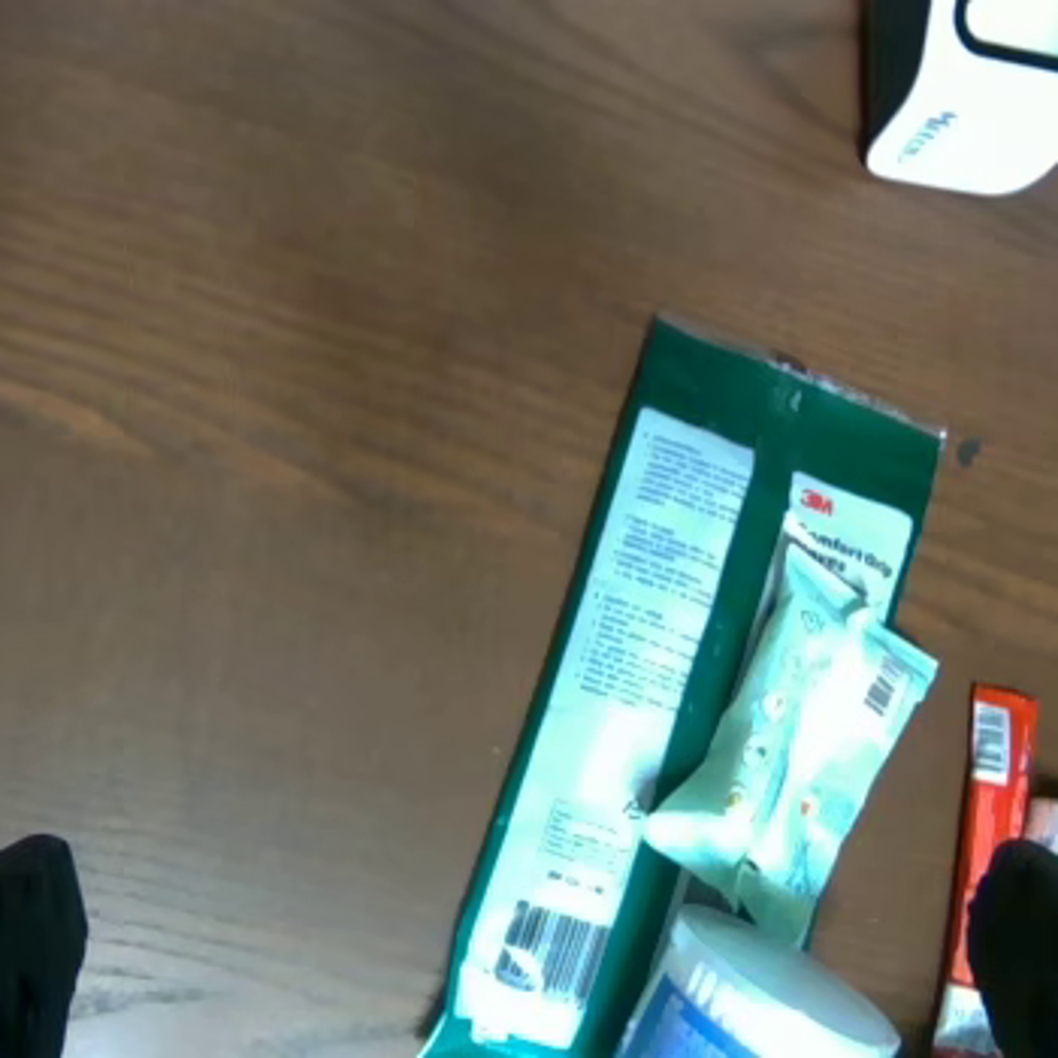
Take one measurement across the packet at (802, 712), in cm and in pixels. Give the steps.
Actual size ≈ 12.7 cm
Edge pixels: (716, 888), (860, 598)
Apparent size = √((860 - 716)² + (888 - 598)²) = 324 px
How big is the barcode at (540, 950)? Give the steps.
Actual size ≈ 3.4 cm
Edge pixels: (507, 940), (593, 967)
Apparent size = √((593 - 507)² + (967 - 940)²) = 90 px
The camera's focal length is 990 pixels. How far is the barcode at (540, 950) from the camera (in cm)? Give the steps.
Depth = focal length · actual size / apparent size = 990 · 3.4 / 90 = 37.4 cm
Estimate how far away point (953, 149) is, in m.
0.431
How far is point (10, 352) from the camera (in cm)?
35.7
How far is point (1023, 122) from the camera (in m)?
0.415
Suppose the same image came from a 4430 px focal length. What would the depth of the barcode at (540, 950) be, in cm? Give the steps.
Depth = focal length · actual size / apparent size = 4430 · 3.4 / 90 = 167.4 cm
